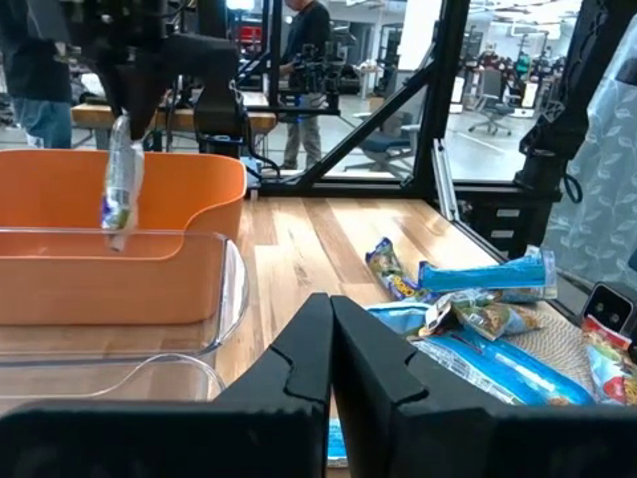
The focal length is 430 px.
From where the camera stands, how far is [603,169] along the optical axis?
171.8cm

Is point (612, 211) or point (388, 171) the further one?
point (612, 211)

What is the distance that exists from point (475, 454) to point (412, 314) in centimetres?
35.5

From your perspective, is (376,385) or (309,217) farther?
(309,217)

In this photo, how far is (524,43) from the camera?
3.905 m

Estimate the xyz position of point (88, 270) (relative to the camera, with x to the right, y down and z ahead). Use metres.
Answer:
(-0.185, 0.025, 0.334)

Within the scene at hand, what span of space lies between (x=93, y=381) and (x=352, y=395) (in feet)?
1.024

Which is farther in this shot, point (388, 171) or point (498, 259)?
point (388, 171)

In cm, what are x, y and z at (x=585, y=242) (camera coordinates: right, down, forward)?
(109.1, 1.4, 180.1)

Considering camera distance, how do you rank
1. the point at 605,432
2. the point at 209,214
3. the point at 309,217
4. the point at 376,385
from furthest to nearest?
the point at 309,217 > the point at 209,214 > the point at 376,385 > the point at 605,432

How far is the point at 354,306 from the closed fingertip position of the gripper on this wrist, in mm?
15

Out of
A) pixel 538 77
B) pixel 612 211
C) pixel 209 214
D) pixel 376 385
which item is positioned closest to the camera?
pixel 376 385

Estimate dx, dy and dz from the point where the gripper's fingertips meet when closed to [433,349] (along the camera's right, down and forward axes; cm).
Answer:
(8.1, 6.2, 21.4)

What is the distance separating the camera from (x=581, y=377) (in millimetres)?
343

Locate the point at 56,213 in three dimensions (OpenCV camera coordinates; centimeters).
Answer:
(-31.5, -3.1, 49.8)

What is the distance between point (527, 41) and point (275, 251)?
13.934 feet

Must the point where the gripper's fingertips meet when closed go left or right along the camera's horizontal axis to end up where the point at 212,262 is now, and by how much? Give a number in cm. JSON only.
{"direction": "left", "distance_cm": 9.1}

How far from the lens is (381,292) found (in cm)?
47.0

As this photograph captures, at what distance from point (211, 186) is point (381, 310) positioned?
0.245m

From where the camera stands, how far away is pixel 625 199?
1654 millimetres

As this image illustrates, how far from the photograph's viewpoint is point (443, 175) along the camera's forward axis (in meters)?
0.728

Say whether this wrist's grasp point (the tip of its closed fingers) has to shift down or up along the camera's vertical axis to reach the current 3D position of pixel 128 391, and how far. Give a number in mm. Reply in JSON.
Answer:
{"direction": "down", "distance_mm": 95}

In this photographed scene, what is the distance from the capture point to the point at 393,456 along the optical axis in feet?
0.199

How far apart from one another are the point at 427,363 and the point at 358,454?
0.075 ft

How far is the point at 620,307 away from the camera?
389 millimetres

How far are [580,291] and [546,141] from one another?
0.327 m

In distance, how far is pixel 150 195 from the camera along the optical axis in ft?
1.643
